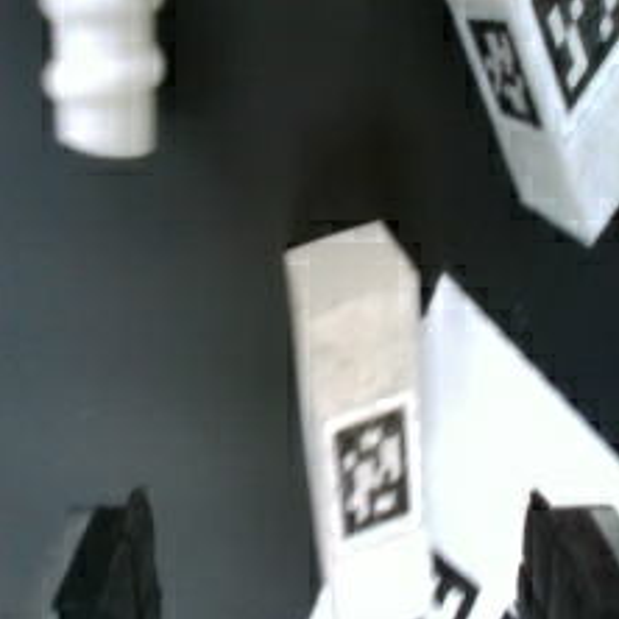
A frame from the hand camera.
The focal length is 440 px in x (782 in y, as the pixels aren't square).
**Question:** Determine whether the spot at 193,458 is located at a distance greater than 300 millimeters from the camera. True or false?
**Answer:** false

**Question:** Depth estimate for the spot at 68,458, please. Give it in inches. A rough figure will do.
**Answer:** Looks like 5 inches.

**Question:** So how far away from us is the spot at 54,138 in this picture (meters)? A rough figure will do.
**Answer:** Its depth is about 0.12 meters.

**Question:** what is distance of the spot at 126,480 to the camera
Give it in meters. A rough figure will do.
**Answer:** I'd say 0.14 meters.

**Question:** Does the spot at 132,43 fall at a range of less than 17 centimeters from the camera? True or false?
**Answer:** true

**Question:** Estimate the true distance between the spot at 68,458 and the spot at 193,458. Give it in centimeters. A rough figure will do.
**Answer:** They're about 4 centimeters apart.

